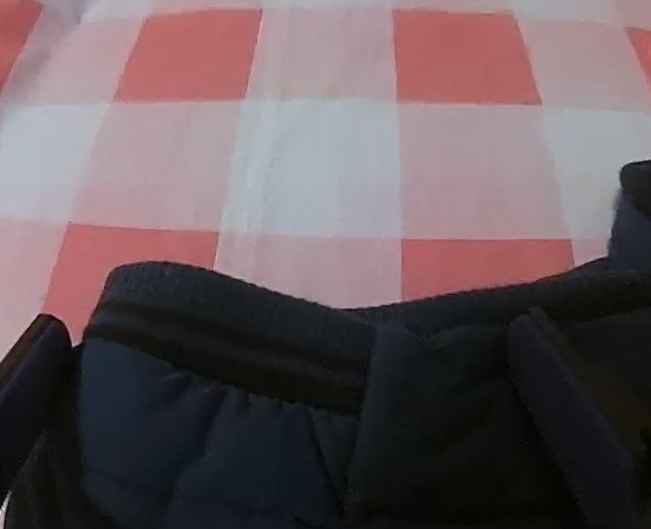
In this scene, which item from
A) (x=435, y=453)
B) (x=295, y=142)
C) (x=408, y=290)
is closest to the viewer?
(x=435, y=453)

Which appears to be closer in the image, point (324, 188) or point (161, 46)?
point (324, 188)

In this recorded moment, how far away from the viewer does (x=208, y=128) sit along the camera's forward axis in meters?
0.186

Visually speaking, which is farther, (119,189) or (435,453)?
(119,189)

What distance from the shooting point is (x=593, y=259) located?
0.155 metres

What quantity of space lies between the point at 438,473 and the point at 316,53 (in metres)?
0.163

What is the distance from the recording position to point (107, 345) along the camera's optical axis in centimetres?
11.2

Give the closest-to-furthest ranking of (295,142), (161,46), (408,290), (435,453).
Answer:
(435,453)
(408,290)
(295,142)
(161,46)

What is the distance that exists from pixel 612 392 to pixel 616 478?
17 mm

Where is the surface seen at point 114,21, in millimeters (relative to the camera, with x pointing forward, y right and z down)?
(215, -100, -112)

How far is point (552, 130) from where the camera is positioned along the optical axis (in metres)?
0.180

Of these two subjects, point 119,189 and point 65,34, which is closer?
point 119,189

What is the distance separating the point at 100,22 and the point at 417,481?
232 millimetres

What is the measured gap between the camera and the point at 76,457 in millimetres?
102

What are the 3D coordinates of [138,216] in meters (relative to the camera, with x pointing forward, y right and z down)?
(0.171, -0.064, -0.015)

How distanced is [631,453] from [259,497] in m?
0.072

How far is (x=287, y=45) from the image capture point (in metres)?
0.202

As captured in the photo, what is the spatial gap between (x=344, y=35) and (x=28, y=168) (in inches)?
5.54

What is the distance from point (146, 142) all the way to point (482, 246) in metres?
0.125

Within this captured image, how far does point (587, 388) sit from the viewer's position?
85 mm

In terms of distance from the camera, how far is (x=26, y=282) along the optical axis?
0.161 m

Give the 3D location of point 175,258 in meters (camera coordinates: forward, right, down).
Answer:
(0.165, -0.048, -0.001)

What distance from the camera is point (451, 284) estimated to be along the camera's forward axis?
0.518ft
